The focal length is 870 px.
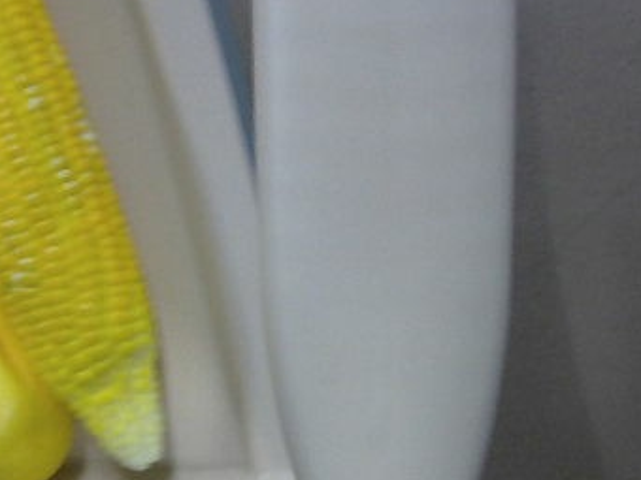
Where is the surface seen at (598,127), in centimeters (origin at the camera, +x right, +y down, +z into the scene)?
(10.1, -4.1, 32.0)

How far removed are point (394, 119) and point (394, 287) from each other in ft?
0.074

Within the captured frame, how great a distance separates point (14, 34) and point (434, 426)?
20.2 cm

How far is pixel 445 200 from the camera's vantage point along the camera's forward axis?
118mm

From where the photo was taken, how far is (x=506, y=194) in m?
0.123

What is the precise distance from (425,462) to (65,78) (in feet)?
0.651

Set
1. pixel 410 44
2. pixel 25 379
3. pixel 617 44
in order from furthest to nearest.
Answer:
pixel 617 44 → pixel 25 379 → pixel 410 44

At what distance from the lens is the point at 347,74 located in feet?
0.384

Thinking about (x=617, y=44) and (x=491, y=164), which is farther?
(x=617, y=44)

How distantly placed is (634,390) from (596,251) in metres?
0.053

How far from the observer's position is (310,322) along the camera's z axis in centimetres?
11.9

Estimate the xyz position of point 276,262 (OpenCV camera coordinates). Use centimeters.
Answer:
(-0.6, 0.3, 12.0)

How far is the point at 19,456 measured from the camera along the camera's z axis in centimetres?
28.0

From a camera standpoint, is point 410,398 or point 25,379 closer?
point 410,398

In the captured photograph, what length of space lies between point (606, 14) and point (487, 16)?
21.9cm

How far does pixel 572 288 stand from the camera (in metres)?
0.324

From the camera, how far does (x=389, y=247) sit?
0.386ft

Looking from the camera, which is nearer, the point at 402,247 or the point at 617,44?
the point at 402,247

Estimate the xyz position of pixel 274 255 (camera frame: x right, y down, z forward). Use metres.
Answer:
(-0.006, 0.002, 0.120)

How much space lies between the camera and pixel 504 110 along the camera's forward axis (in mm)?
121

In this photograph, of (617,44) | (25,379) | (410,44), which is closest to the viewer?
(410,44)

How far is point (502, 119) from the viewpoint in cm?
12.1

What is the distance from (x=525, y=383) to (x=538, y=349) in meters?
0.014
